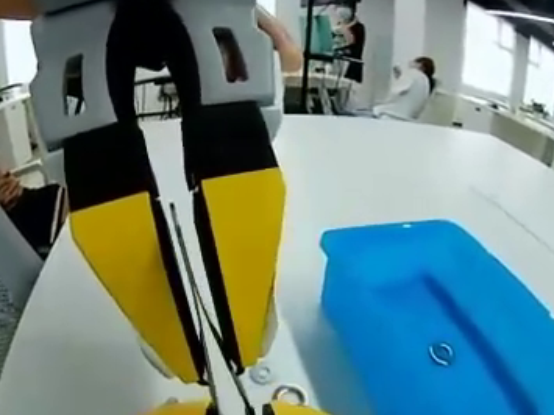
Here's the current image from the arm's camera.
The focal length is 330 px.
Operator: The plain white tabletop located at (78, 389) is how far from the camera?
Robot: 14.0 cm.
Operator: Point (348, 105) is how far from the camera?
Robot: 248.7 cm.
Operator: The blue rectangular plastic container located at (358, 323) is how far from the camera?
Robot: 17.0 cm.
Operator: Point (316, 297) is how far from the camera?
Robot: 23.0 cm.
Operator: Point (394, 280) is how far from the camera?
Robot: 24.1 cm.
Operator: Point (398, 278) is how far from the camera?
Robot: 24.2 cm.
